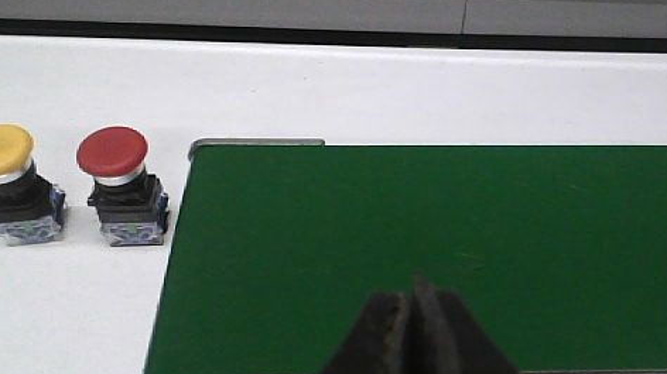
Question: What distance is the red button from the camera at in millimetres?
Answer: Around 398 millimeters

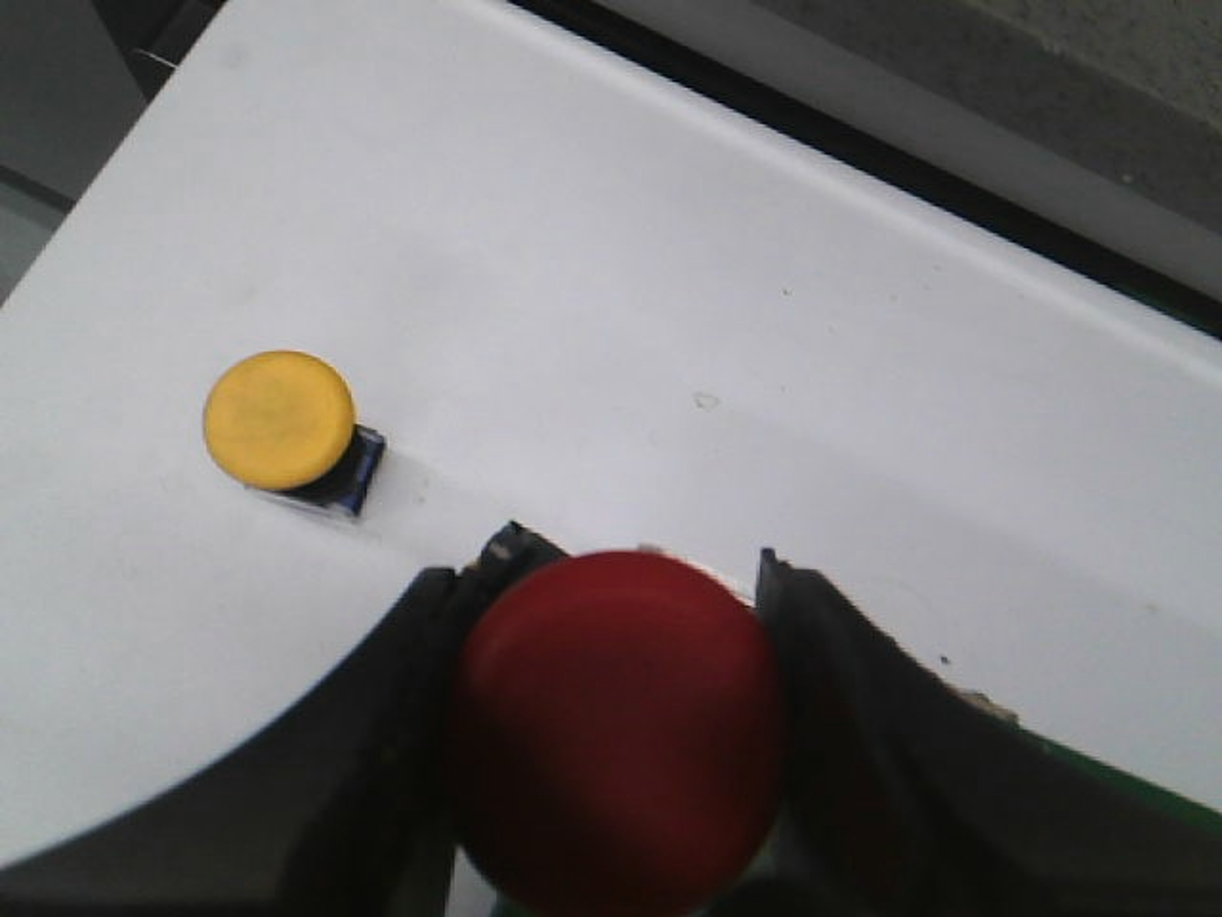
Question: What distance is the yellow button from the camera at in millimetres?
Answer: Around 246 millimeters

